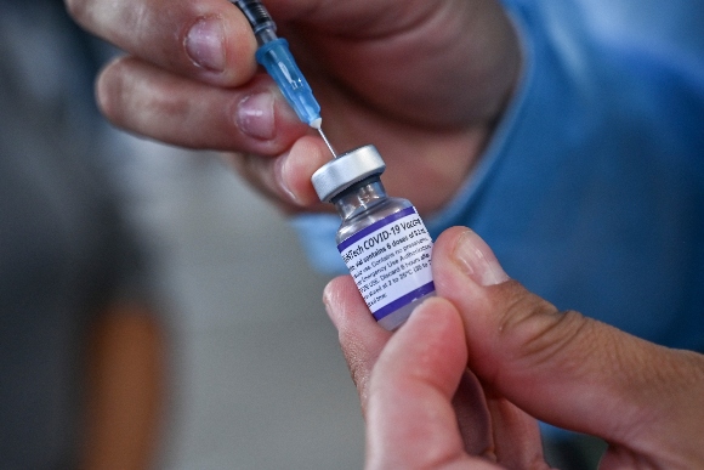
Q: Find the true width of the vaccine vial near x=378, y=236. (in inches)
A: 0.6 inches
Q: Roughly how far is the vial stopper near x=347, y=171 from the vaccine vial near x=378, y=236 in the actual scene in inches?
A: 0.6 inches
